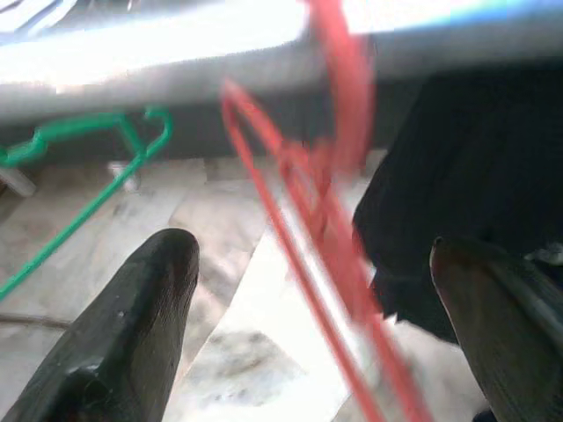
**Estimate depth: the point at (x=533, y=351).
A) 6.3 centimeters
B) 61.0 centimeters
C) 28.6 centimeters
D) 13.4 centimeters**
A

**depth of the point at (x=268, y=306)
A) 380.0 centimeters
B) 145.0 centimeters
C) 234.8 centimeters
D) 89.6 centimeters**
D

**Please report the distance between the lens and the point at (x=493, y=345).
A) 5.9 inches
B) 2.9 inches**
B

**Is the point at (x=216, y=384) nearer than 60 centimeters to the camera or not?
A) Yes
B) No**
B

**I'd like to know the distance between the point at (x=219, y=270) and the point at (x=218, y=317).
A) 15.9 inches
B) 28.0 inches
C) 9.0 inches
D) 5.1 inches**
D

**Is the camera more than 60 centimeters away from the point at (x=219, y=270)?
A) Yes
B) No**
A

